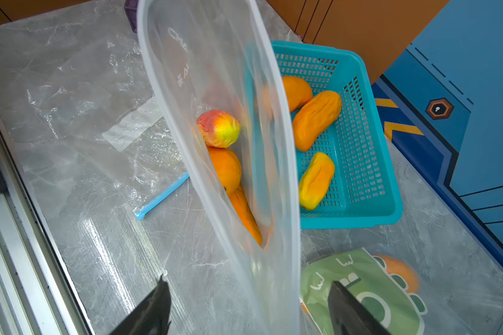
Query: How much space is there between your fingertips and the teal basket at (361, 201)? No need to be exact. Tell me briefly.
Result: 38 cm from the fingertips.
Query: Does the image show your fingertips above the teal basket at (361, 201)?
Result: No.
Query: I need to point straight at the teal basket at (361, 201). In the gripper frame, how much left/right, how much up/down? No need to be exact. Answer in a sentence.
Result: Shift 22 cm right and 13 cm down.
